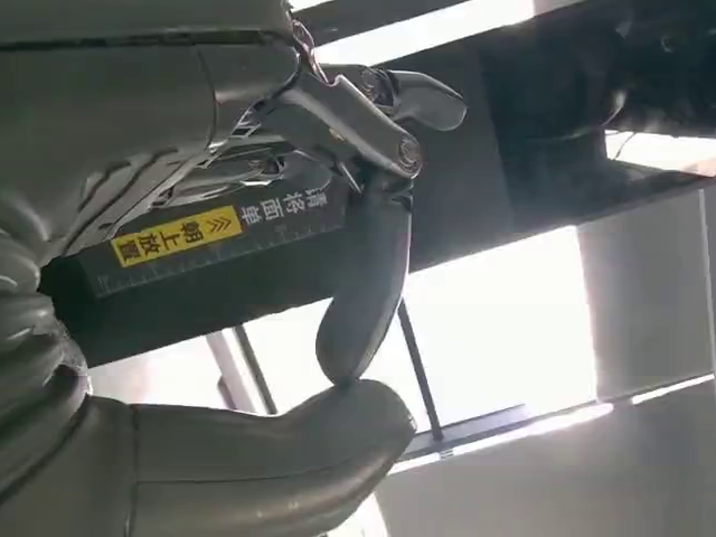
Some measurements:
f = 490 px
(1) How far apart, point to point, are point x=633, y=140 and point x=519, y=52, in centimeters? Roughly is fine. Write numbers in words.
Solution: Eleven centimetres.
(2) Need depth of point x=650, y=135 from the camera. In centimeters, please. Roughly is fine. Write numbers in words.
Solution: Thirty-five centimetres.
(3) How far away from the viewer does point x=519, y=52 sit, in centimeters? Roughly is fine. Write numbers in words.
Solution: Thirty-two centimetres.
